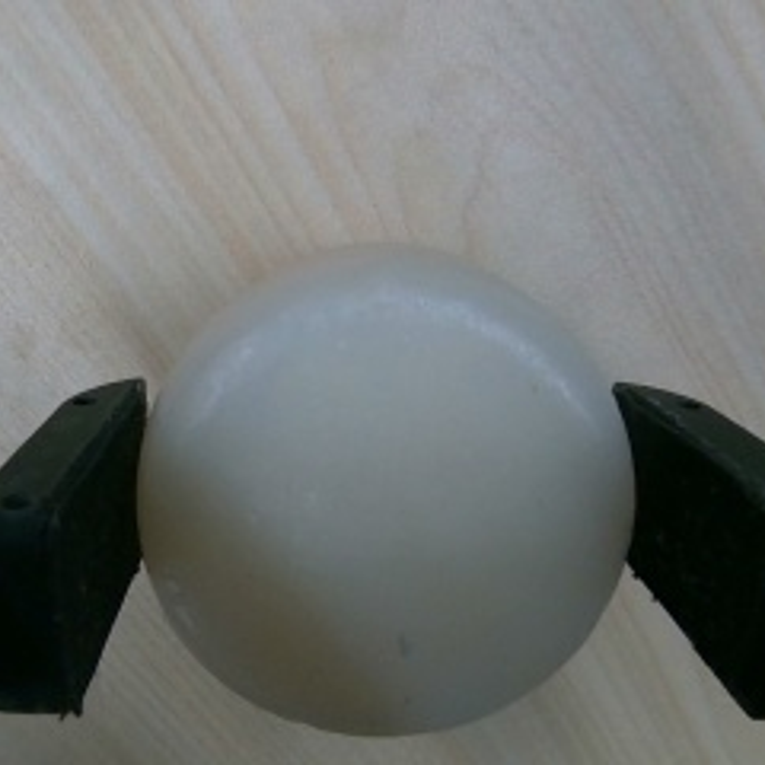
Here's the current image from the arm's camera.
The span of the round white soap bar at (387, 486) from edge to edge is 5.8 centimetres.
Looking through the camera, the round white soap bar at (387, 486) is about 7.6 centimetres away.
